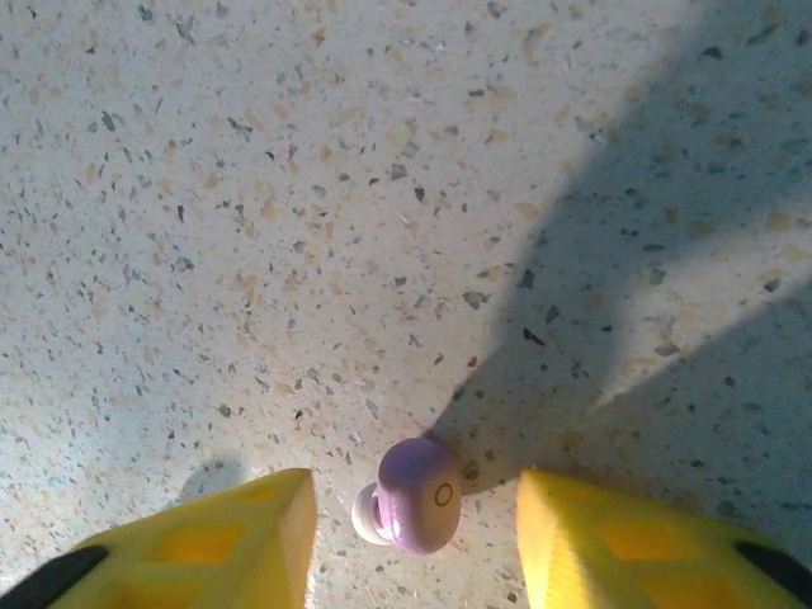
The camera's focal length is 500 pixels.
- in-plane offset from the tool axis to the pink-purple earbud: 0.1 centimeters to the right, 0.4 centimeters up
